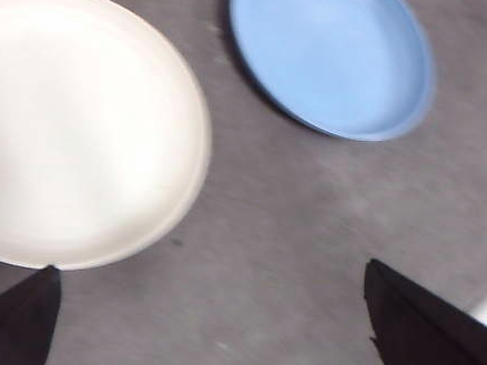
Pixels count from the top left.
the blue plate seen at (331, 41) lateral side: Right
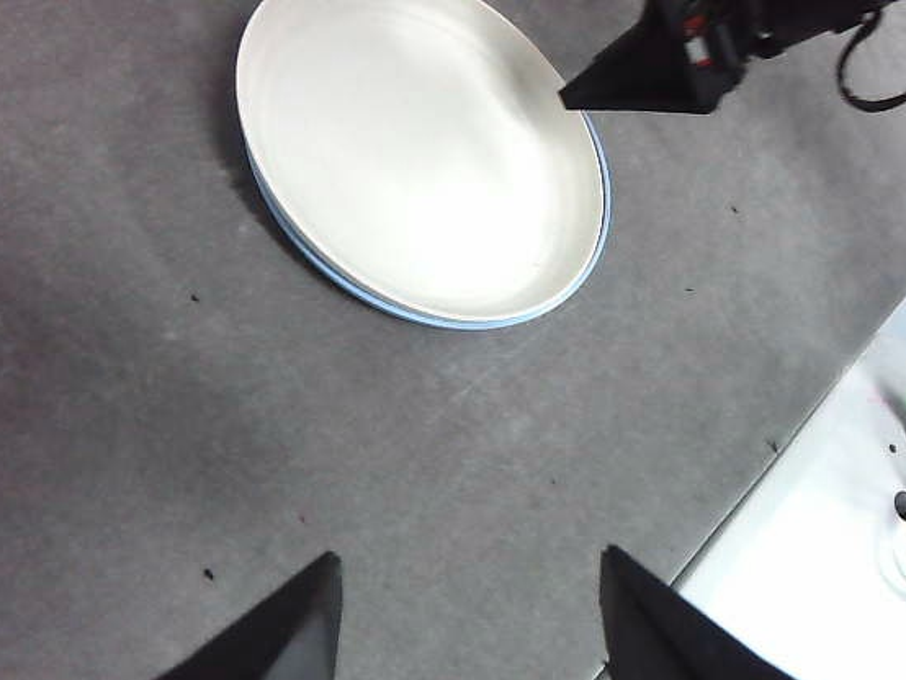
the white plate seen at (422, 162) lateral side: Left
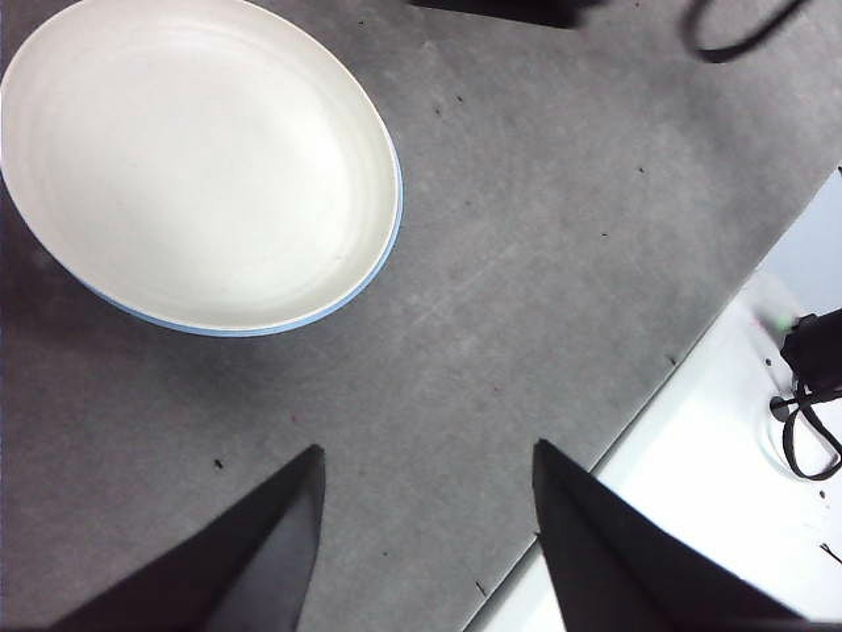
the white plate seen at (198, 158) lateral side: Left
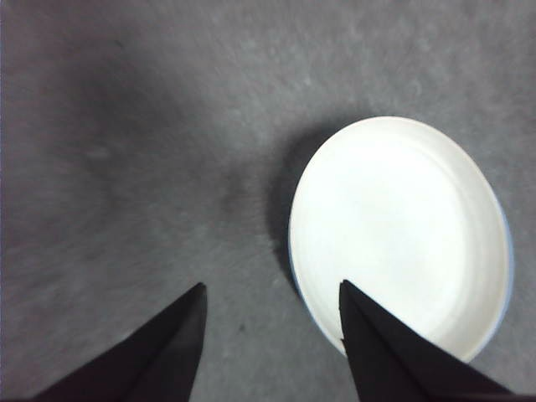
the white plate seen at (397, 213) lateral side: Right
